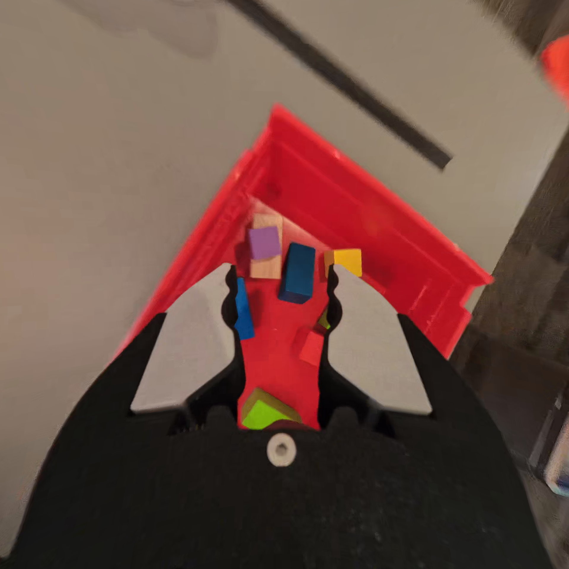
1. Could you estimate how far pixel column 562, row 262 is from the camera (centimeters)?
121.9 cm, roughly.
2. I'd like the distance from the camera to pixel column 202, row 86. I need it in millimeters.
I'd say 233 mm.
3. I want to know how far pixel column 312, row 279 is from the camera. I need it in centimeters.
It's roughly 25.3 cm from the lens.
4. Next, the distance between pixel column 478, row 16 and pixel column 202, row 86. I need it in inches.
~13.1 in
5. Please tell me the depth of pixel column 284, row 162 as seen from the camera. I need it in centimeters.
Around 19.6 cm.
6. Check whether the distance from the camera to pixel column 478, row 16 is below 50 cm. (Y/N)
Y
